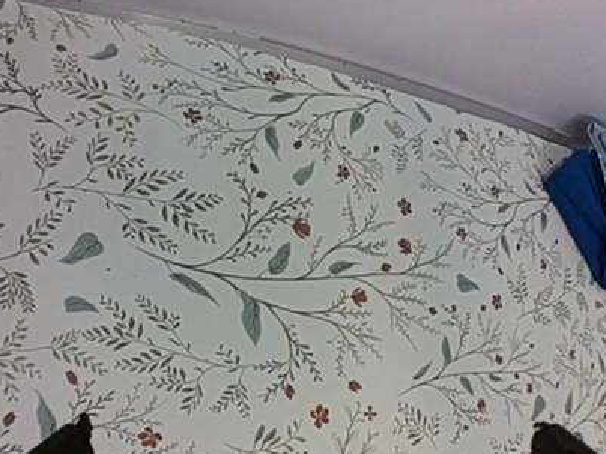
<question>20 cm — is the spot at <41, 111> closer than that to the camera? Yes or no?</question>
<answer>No</answer>
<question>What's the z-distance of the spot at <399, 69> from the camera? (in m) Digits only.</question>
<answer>0.550</answer>
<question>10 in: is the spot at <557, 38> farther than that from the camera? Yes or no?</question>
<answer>Yes</answer>
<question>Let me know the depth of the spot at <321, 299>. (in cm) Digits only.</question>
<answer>40.3</answer>
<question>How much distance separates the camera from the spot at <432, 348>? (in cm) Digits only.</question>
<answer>43.9</answer>
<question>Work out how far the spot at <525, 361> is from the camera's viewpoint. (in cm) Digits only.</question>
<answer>49.0</answer>
